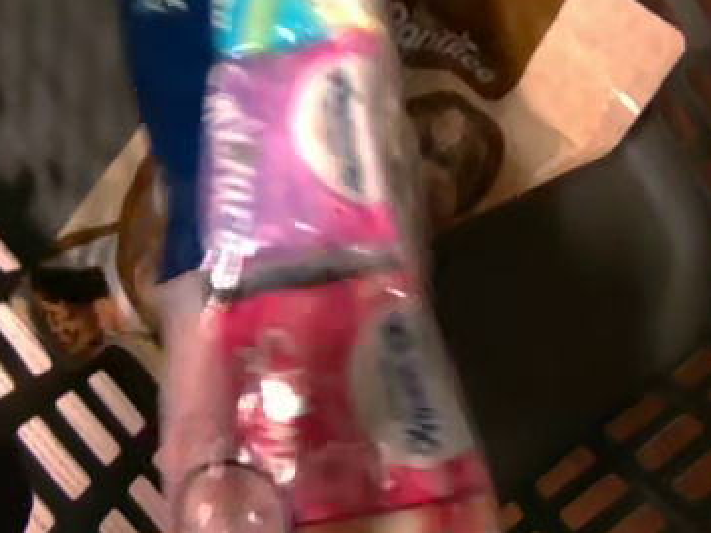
Work out how far the surface at (143, 248) is from the camera's viewpoint. Roughly is fine. Tell me briefly.
In this image, the depth of the surface at (143, 248) is roughly 239 mm.
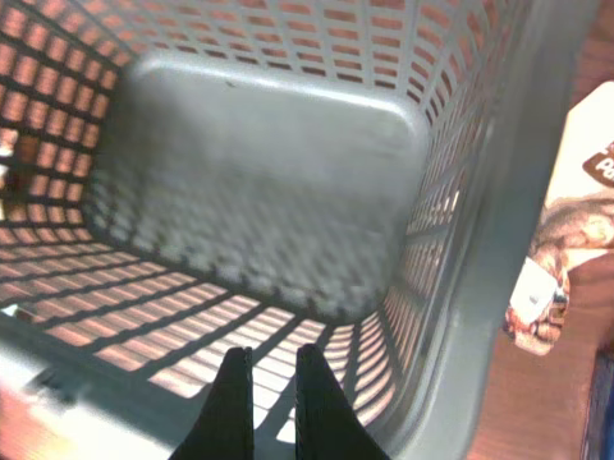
Work out how far the surface at (591, 359) is from the camera's viewpoint. Roughly is fine. Tell me briefly.
In this image, the depth of the surface at (591, 359) is roughly 382 mm.
